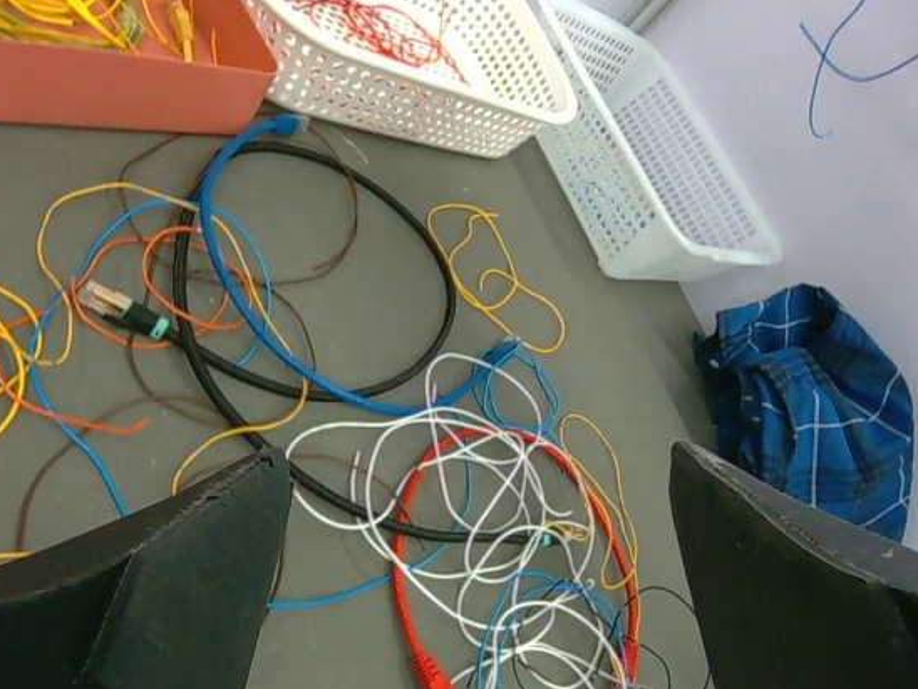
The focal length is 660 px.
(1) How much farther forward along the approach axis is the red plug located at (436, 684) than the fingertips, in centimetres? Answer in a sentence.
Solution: Along the tool axis, the red plug located at (436, 684) sits beyond the tool tip by 1.6 centimetres.
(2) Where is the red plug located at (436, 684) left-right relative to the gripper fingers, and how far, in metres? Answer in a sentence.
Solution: I need to move sideways to line up with the red plug located at (436, 684), and the move is 0.020 metres to the left.
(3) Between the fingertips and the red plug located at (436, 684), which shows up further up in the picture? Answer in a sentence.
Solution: In the picture, the fingertips appear further up.
